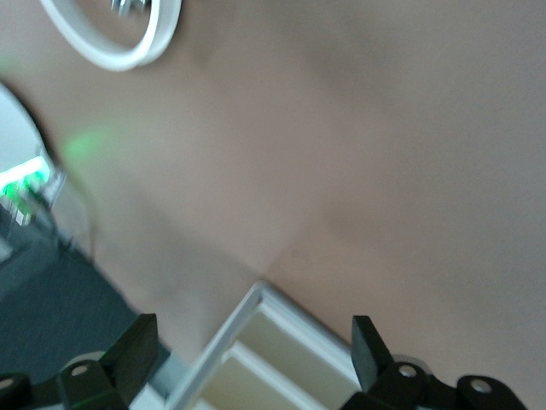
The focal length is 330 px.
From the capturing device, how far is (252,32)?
25.3 centimetres

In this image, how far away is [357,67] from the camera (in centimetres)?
23.1

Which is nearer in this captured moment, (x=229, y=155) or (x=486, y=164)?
(x=486, y=164)

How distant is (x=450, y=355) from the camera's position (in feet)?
1.12

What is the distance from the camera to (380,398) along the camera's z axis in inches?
3.46

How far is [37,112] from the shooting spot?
1.518ft

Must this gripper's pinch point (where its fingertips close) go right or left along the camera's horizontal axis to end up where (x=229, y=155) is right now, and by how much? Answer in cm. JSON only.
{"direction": "left", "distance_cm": 3.7}

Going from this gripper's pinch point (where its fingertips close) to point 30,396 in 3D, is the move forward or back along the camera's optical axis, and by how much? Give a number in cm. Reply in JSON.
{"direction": "back", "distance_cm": 6.6}

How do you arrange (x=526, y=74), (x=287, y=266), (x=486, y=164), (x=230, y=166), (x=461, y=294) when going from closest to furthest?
(x=526, y=74) < (x=486, y=164) < (x=461, y=294) < (x=230, y=166) < (x=287, y=266)

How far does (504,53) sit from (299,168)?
16.6 cm

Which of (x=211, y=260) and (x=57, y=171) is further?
(x=57, y=171)

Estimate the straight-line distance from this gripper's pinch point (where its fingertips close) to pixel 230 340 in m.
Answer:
0.21

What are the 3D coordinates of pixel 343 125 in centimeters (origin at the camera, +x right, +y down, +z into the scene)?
(5.3, -6.6, 25.9)

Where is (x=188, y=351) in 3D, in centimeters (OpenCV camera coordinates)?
(-18.2, 30.0, 69.2)

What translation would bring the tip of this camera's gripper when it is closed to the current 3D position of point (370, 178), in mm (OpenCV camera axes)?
(89, -88, 109)

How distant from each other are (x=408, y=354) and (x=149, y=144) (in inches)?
15.00

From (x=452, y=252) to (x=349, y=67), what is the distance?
0.563ft

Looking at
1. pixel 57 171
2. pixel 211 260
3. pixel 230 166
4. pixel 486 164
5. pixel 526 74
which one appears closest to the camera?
pixel 526 74

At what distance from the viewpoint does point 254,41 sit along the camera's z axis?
0.26m

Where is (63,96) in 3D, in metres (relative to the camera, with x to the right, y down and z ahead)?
(-0.268, -0.141, 0.415)

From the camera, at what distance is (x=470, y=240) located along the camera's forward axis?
0.26 m

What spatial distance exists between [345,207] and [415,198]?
61 mm

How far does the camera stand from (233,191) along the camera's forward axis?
14.18 inches

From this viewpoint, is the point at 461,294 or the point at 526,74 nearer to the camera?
the point at 526,74

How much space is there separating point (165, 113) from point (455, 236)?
0.980 ft

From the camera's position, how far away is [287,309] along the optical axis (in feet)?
1.35

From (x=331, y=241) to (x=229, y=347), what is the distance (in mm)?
157
